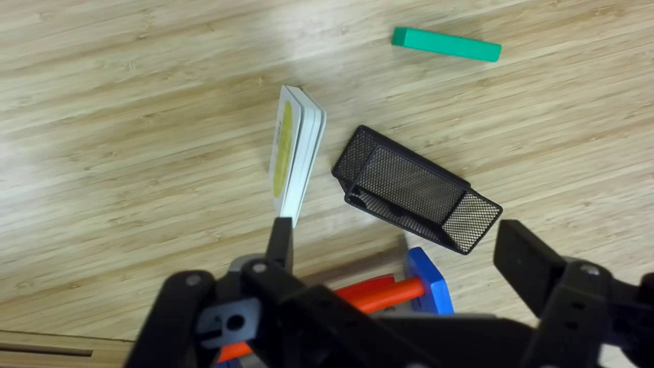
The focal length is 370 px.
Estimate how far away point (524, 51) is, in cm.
36.5
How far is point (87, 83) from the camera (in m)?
0.31
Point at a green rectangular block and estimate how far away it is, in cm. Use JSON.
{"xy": [410, 37], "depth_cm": 31.2}
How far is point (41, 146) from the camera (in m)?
0.32
